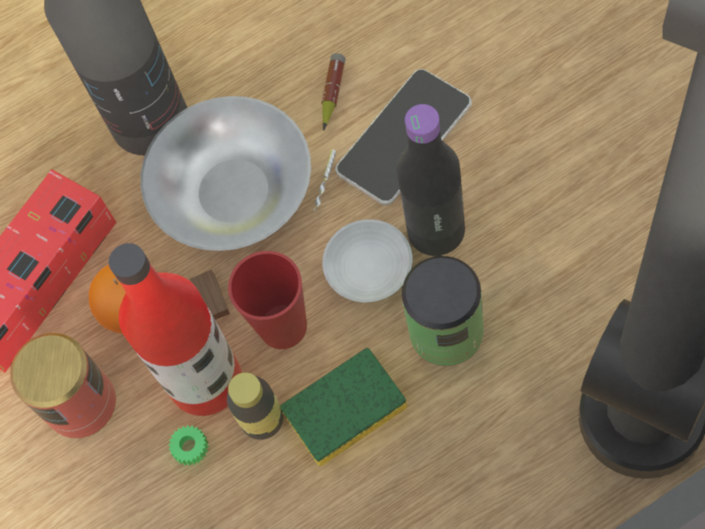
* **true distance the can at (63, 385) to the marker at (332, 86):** 0.44 m.
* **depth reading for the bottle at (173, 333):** 1.18 m.
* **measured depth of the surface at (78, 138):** 1.50 m.
